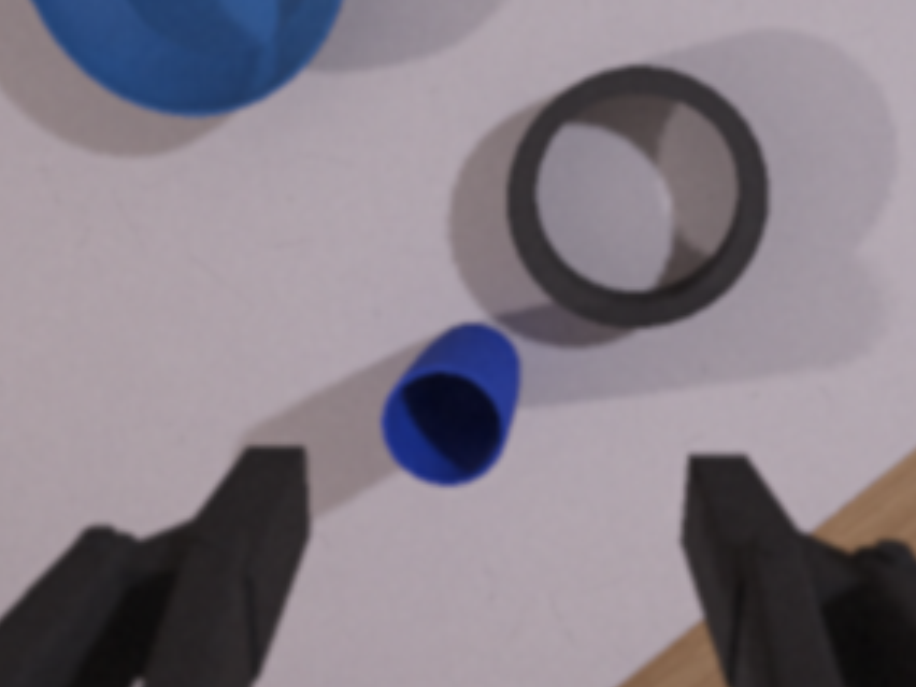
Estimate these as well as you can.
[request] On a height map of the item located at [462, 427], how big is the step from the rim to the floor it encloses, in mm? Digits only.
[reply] 64
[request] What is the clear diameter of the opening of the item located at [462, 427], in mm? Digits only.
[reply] 41
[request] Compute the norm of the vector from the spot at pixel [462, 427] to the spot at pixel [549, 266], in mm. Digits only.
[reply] 77
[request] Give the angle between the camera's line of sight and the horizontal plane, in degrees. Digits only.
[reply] 71
